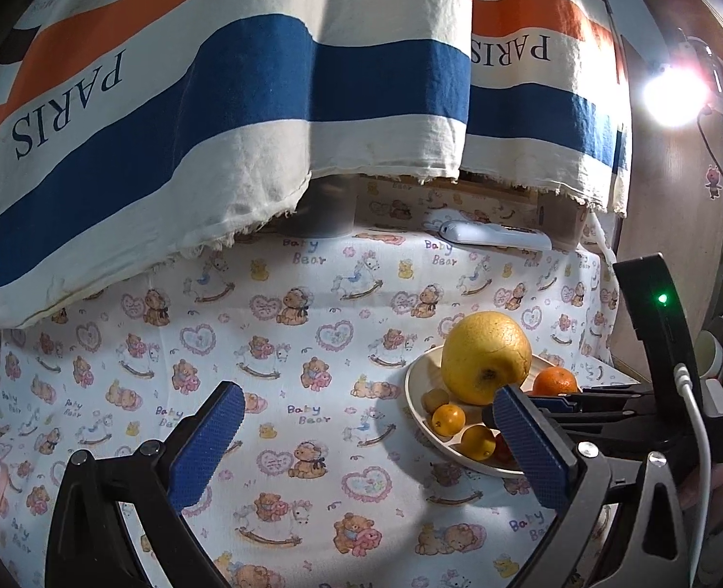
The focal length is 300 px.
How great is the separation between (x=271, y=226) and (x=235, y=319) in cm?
9.2

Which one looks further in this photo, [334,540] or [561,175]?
[561,175]

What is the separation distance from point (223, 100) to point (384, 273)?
199 millimetres

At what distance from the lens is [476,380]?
0.24 meters

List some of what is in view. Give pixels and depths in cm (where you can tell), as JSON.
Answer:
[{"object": "bright lamp", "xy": [673, 93]}, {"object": "plate", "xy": [419, 391], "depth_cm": 26.8}]

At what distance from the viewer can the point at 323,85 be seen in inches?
6.83

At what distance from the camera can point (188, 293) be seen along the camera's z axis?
22.6 centimetres

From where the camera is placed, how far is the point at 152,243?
15.1 cm

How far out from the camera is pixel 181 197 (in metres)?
0.13

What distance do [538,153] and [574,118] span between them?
62mm

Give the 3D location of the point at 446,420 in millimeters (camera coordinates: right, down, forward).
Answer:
(69, 103, 219)

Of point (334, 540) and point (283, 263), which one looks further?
point (283, 263)

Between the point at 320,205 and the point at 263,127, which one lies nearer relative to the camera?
the point at 263,127

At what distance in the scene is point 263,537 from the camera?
13.3cm

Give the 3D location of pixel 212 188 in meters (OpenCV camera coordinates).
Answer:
(-0.070, -0.050, 0.121)

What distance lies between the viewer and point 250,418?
0.772 ft

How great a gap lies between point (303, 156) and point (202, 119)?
0.198ft

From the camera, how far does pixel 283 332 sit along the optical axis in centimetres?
26.5
